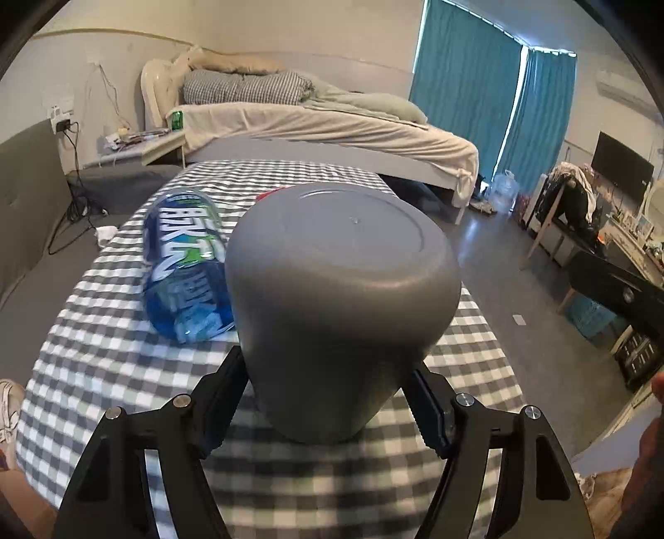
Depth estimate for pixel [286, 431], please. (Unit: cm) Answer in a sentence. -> In camera coordinates, pixel [286, 431] has a depth of 10.7 centimeters.
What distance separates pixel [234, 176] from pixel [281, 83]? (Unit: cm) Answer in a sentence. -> A straight line from pixel [234, 176] to pixel [281, 83] would be 130.1 centimeters long.
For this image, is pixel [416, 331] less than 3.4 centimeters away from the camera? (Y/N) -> N
